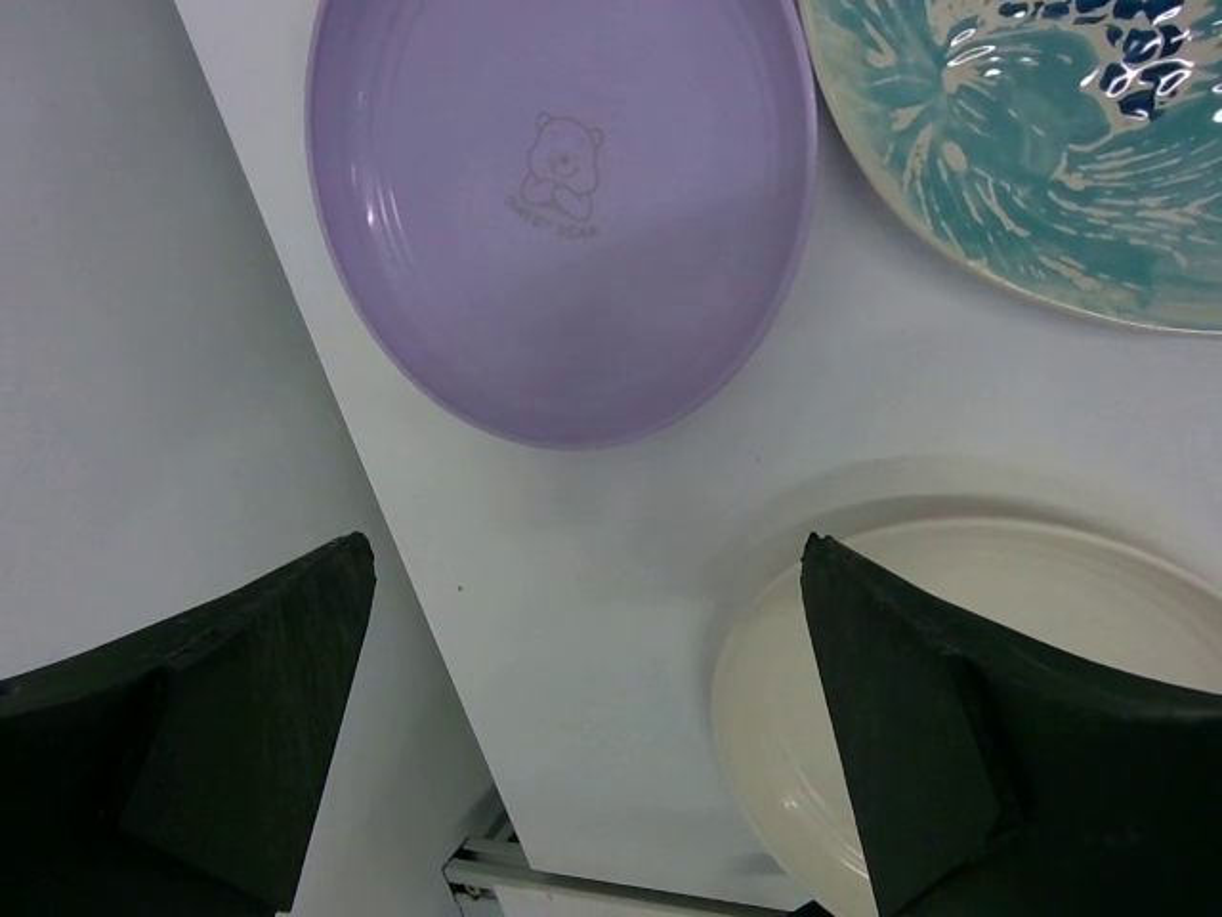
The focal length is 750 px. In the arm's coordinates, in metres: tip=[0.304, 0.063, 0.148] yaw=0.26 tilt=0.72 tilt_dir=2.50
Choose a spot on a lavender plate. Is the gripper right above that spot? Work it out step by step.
Lavender plate: pixel (562, 186)
Spot straight below the gripper: (786, 399)
Error right in the image ≈ -0.086 m
Error up in the image ≈ 0.074 m
Image right, in the arm's axes = (cos(yaw), sin(yaw)) = (cos(0.26), sin(0.26)) = (0.966, 0.257)
Image up, in the arm's axes = (-sin(yaw), cos(yaw)) = (-0.257, 0.966)
Move = error right × image right + error up × image up = -0.086 × (0.966, 0.257) + 0.074 × (-0.257, 0.966) = (-0.102, 0.049) m
Goal = tip + move = (0.304, 0.063) + (-0.102, 0.049) = (0.202, 0.112) m
Distance to move = √((-0.102)² + 0.049²) = 0.113 m
Lined up (within 0.02 m)? 0.113 ≥ 0.02, so no
